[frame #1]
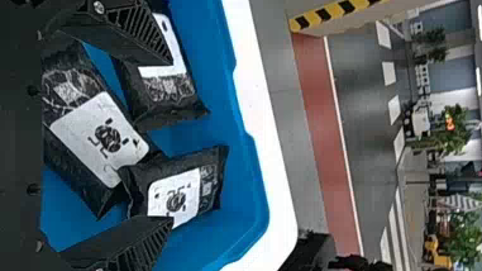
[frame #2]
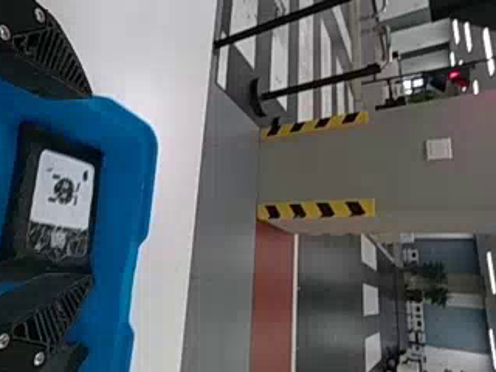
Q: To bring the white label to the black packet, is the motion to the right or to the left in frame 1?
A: right
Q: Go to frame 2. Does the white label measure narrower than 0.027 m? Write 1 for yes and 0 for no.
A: 0
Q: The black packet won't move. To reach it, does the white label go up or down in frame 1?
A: down
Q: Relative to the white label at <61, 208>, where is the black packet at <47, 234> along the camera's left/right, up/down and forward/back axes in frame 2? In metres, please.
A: 0.005 m to the left, then 0.022 m down, then 0.017 m back
